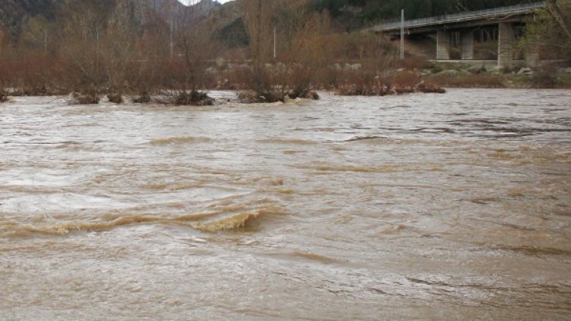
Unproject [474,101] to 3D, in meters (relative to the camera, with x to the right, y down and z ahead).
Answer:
(9.07, -2.82, 30.98)

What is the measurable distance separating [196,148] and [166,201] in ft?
18.4

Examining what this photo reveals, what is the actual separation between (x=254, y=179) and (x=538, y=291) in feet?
17.7

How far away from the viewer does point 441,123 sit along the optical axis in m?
19.9

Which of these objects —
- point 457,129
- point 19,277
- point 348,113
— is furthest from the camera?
point 348,113

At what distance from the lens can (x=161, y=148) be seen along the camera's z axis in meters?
13.6

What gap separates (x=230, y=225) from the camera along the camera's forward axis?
23.2 feet

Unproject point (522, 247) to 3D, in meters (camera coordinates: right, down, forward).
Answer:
(2.31, 0.85, 6.29)

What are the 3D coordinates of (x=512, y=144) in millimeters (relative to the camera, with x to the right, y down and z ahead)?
(5038, -345, 14344)

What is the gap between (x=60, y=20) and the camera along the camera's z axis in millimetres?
71375

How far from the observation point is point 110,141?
14859mm

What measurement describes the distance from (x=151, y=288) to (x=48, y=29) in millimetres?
69050

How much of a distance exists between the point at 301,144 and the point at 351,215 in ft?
23.2

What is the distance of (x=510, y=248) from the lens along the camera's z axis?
625 centimetres

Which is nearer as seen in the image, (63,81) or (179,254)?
(179,254)

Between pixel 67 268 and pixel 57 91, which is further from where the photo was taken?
pixel 57 91

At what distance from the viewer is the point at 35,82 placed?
3519 cm

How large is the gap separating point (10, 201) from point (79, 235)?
198 centimetres

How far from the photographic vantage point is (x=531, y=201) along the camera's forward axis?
8391 mm

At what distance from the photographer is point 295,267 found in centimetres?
570

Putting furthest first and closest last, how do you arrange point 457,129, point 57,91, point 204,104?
point 57,91 > point 204,104 > point 457,129

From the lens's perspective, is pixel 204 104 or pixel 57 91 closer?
pixel 204 104

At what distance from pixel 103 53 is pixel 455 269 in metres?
27.7
